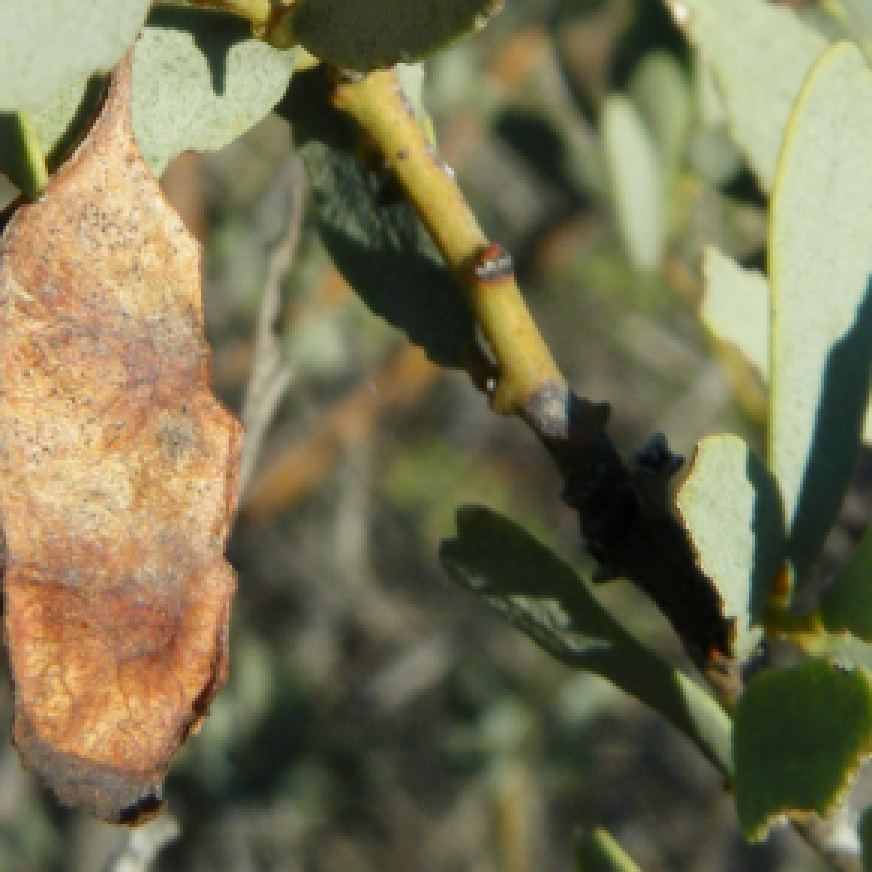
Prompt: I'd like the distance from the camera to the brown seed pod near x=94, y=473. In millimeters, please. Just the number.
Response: 96

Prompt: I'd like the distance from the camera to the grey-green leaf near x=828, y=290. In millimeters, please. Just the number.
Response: 110

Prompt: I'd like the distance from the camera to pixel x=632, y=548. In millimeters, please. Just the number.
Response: 112

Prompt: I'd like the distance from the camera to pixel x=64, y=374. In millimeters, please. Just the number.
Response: 95

